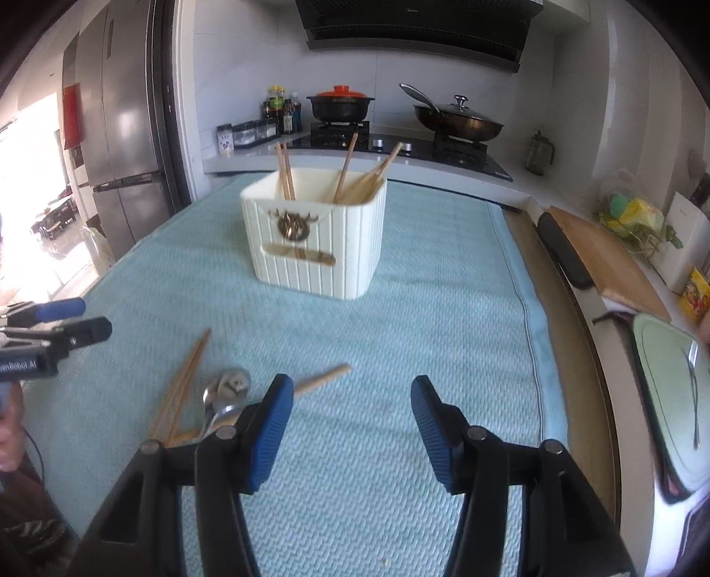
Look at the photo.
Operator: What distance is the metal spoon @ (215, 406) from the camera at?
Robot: 22.9 centimetres.
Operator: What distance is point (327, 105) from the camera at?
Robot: 75.5 centimetres.
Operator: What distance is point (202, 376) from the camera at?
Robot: 25.3 centimetres.
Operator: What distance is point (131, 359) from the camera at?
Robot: 25.8 centimetres.
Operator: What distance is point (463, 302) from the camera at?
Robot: 34.1 centimetres.
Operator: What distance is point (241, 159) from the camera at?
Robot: 72.6 centimetres.
